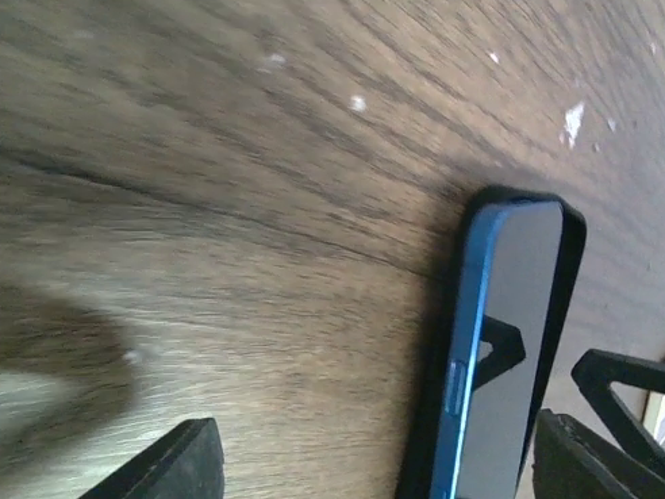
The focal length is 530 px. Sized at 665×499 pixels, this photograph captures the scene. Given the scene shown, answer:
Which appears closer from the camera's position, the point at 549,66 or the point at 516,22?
the point at 516,22

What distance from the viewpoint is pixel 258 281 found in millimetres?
116

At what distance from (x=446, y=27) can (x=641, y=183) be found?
20.0 centimetres

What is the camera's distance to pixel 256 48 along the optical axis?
10.3 centimetres

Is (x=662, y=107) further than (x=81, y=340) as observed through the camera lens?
Yes

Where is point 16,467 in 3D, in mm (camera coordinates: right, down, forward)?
(-52, 36, 91)

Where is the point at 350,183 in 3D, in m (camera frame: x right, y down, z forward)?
(0.005, -0.016, 0.129)

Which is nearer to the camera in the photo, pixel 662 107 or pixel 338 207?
pixel 338 207

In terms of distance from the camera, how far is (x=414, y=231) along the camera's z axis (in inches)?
5.92

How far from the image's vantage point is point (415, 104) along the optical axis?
0.14 m

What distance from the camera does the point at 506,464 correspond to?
0.20m

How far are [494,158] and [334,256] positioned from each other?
0.240 feet

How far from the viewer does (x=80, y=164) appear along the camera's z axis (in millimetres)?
87

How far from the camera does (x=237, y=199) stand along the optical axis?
0.11 m

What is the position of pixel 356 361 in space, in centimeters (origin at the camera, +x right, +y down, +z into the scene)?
(0.7, 3.1, 14.5)

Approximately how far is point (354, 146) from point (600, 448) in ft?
0.27

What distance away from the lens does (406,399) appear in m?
0.17

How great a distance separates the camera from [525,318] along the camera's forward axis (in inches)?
6.93

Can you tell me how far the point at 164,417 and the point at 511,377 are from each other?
12.0cm

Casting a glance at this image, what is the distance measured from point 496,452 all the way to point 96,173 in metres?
0.17

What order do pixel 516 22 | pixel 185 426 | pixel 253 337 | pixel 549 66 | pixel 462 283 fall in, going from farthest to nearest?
pixel 549 66 → pixel 516 22 → pixel 462 283 → pixel 253 337 → pixel 185 426

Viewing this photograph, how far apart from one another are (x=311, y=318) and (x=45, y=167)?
6.7cm

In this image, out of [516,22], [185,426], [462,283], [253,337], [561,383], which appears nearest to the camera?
[185,426]
